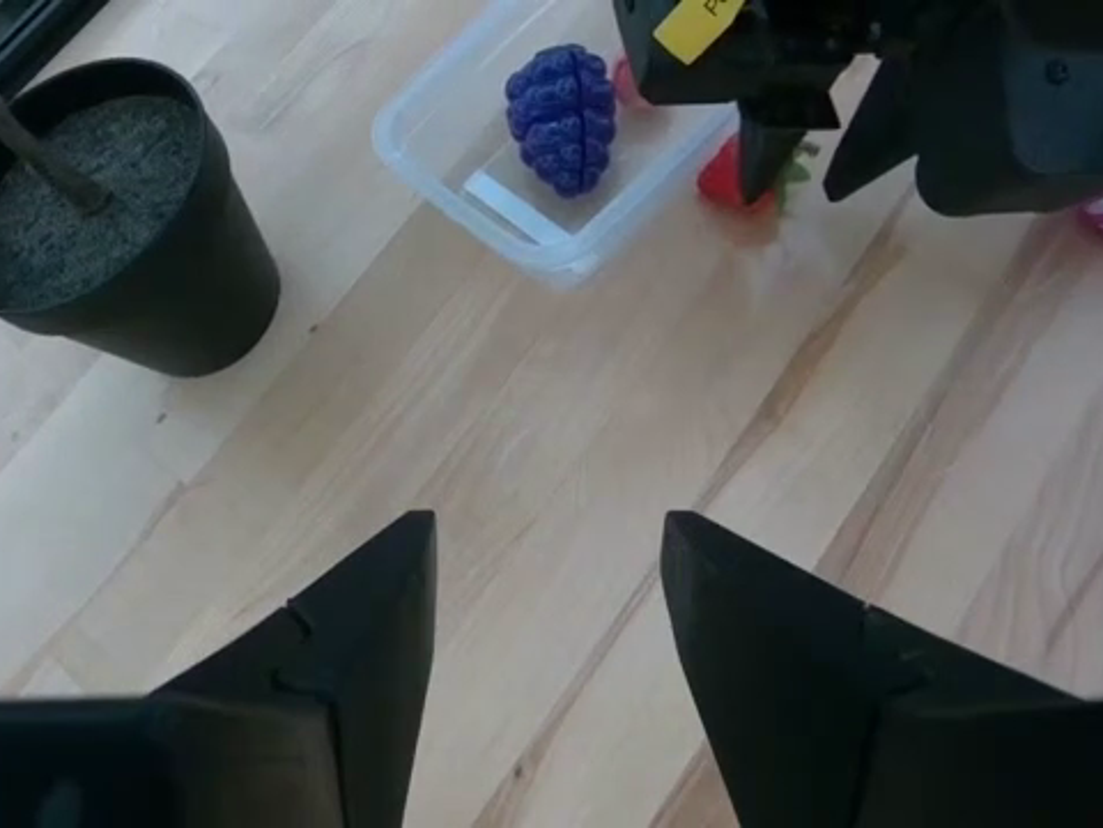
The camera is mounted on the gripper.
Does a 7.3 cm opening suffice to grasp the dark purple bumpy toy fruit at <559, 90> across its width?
Yes.
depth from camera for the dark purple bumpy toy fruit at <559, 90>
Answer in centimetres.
About 30.9 cm.
